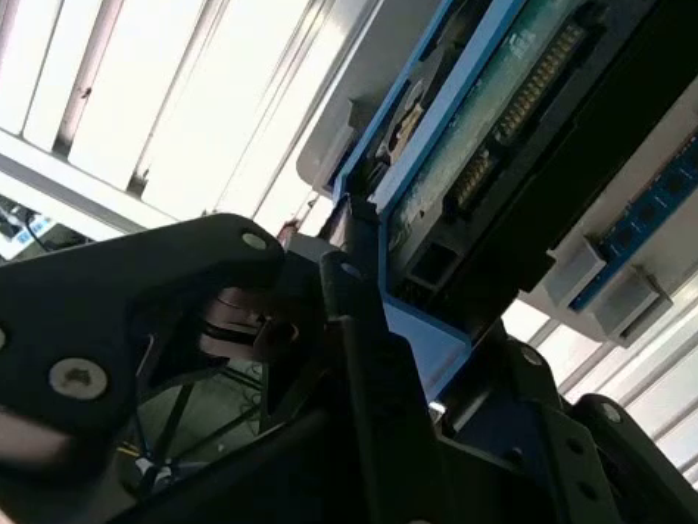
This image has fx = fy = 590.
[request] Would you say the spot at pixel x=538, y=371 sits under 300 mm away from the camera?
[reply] yes
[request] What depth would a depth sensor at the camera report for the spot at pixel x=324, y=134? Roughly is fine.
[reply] 287 mm
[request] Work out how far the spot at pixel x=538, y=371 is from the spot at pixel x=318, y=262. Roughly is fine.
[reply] 51 mm
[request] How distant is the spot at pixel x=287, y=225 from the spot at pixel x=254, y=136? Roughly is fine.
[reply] 50 mm
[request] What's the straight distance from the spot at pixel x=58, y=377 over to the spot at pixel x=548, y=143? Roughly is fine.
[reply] 88 mm
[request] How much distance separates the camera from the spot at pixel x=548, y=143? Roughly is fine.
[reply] 107 mm
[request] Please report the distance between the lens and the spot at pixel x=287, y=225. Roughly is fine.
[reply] 316 mm
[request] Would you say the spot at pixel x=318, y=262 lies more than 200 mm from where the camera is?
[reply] no
